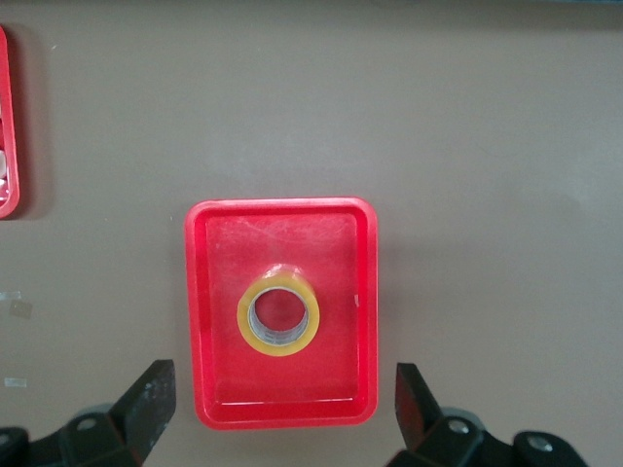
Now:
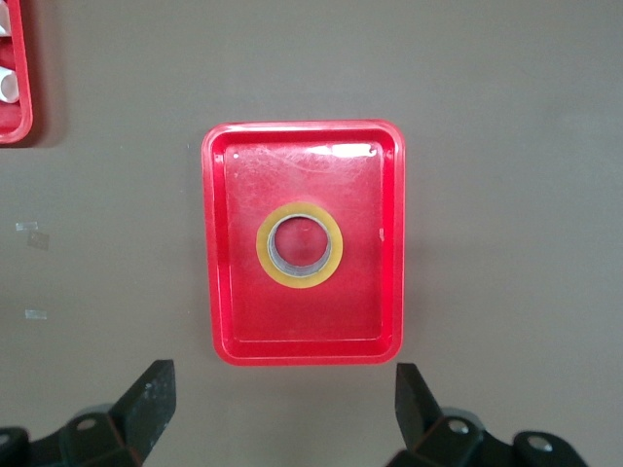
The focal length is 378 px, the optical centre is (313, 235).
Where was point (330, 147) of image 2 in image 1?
[307, 219]
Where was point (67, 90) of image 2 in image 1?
[54, 166]
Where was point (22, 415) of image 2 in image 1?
out of view
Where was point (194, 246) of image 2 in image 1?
[176, 313]
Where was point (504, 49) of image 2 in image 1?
[466, 130]
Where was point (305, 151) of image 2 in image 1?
[283, 223]
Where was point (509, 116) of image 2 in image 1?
[473, 190]
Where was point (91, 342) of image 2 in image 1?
[71, 409]
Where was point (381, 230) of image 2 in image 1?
[356, 296]
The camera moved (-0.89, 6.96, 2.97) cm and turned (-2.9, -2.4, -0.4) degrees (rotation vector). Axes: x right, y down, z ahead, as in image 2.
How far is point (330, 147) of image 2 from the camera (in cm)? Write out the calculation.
Match in image 1: (307, 219)
Lens distortion: small
Corrected for the turn = (307, 219) rotated by (2.9, 2.4, 0.4) degrees = (323, 200)
Parallax in y = 200 − 147 = 53 px
Pixels from centre = 200 − 235 = -35 px
Depth = (focal length × move down − pixels from centre × move ahead) / parallax = (378 × 6.96 − (-35) × 2.97) / 53 = (2630.88 − (-103.95)) / 53 = 2734.83 / 53 = 51.6 cm
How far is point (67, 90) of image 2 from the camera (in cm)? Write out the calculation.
Match in image 1: (54, 166)
Lens distortion: small
Corrected for the turn = (54, 166) rotated by (2.9, 2.4, 0.4) degrees = (75, 146)
Parallax in y = 146 − 90 = 56 px
Pixels from centre = 146 − 235 = -89 px
Depth = (focal length × move down − pixels from centre × move ahead) / parallax = (378 × 6.96 − (-89) × 2.97) / 56 = (2630.88 − (-264.33)) / 56 = 2895.21 / 56 = 51.7 cm
